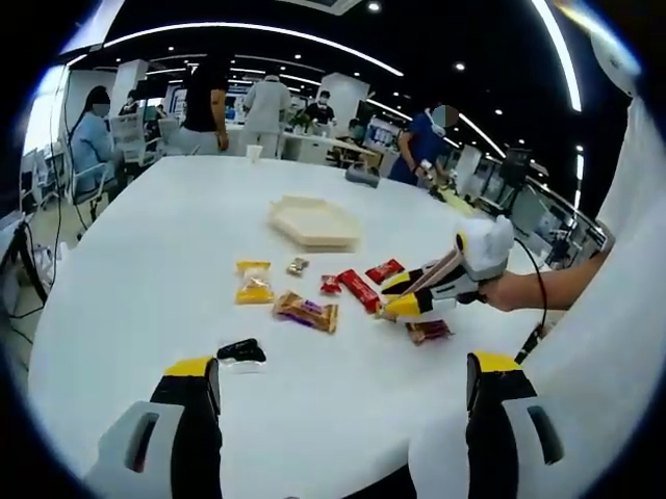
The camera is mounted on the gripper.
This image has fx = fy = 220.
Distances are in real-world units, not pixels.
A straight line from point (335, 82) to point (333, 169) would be 214.5 inches long.
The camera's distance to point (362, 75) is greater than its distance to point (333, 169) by 125.1 inches.
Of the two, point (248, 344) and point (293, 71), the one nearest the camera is point (248, 344).
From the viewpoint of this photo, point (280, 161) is 39.4 inches away.
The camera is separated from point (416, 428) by 7.0 inches.
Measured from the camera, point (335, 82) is 180.9 inches away.
